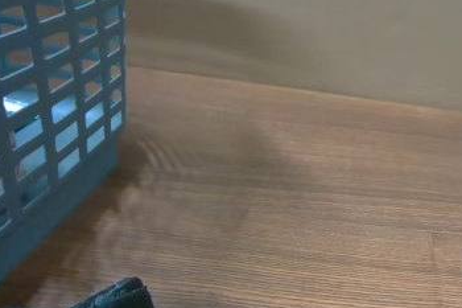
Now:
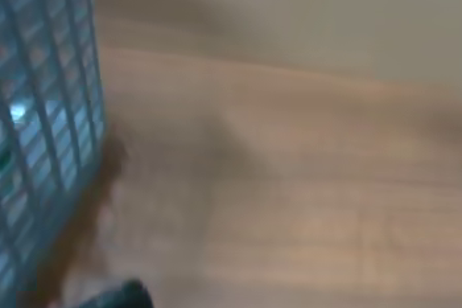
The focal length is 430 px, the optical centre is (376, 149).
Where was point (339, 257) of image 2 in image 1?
[410, 283]
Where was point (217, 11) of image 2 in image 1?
[260, 26]
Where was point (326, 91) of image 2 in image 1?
[377, 113]
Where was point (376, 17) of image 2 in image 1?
[433, 29]
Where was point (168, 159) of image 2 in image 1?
[193, 168]
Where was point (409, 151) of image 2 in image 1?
out of view
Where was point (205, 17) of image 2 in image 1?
[246, 34]
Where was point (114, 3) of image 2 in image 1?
[153, 20]
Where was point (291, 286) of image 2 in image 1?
out of view
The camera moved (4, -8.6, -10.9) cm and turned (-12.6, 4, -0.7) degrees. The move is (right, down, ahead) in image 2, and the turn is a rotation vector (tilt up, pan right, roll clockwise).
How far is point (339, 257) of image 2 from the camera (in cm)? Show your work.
In image 1: (410, 283)
Lens distortion: small
Corrected for the turn = (410, 283) rotated by (12.6, -4, 0.7) degrees = (378, 184)
Disparity in y = 184 − 257 = -73 px
Pixels from centre = 184 − 149 = 35 px
Depth = (focal length × move down − pixels from centre × move ahead) / disparity = (430 × (-8.6) − 35 × (-10.9)) / (-73) = (-3698 − (-381.5)) / (-73) = -3316.5 / (-73) = 45.4 cm
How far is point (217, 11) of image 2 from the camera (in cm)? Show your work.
In image 1: (260, 26)
Lens distortion: small
Corrected for the turn = (260, 26) rotated by (12.6, -4, 0.7) degrees = (216, -91)
Disparity in y = -91 − 11 = -102 px
Pixels from centre = -91 − 149 = -240 px
Depth = (focal length × move down − pixels from centre × move ahead) / disparity = (430 × (-8.6) − (-240) × (-10.9)) / (-102) = (-3698 − 2616) / (-102) = -6314 / (-102) = 61.9 cm
